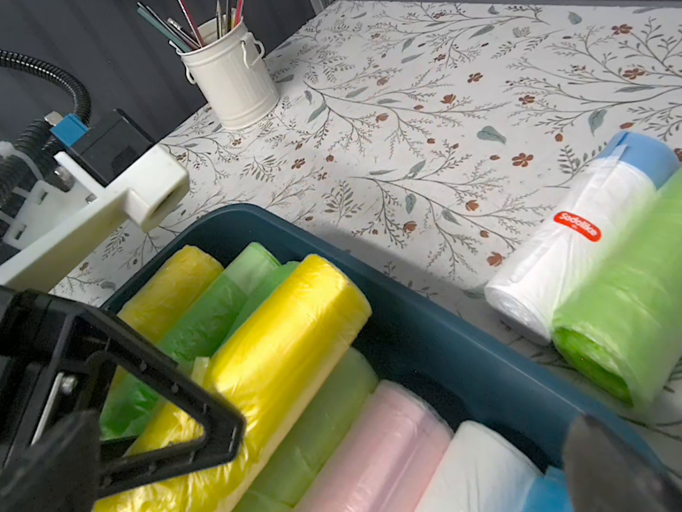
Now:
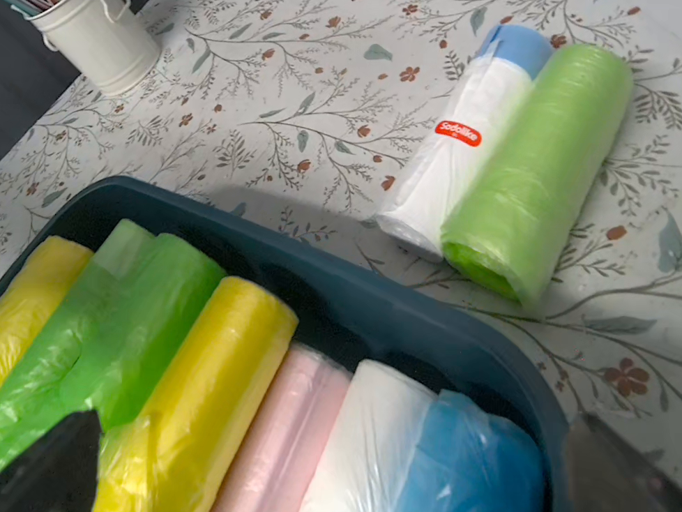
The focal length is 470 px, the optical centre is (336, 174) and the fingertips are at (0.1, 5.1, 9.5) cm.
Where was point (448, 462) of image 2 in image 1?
out of view
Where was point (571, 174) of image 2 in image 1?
out of view
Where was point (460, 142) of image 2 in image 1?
[579, 235]
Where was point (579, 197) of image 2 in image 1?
out of view
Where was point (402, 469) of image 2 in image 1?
out of view
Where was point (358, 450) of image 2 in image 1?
[459, 503]
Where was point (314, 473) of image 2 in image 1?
out of view
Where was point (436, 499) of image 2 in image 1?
out of view
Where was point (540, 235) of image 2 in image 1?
[659, 339]
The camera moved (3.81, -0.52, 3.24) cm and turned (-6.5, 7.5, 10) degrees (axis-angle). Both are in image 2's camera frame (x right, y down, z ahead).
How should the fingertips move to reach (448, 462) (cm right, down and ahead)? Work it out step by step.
Same point in image 1: out of view, so can't triangulate
Estimated depth ~ 17.2 cm
Right of the camera ~ 4.1 cm
Down from the camera ~ 9.8 cm
From the fingertips = (right, down, depth) - fingertips = (4.1, 9.8, 17.2) - (0.1, 5.1, 9.5) = (4.0, 4.7, 7.7) cm
Between the fingers? no
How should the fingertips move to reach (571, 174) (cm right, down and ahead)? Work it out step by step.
Same point in image 1: out of view, so can't triangulate
Estimated depth ~ 23.2 cm
Right of the camera = (x - centre x) * depth / focal length = (571 - 336) * 23.2 / 470 = 11.6 cm
Down from the camera = (y - centre y) * depth / focal length = (174 - 174) * 23.2 / 470 = 0.0 cm
From the fingertips = (right, down, depth) - fingertips = (11.6, 0.0, 23.2) - (0.1, 5.1, 9.5) = (11.5, -5.1, 13.7) cm
Between the fingers? no
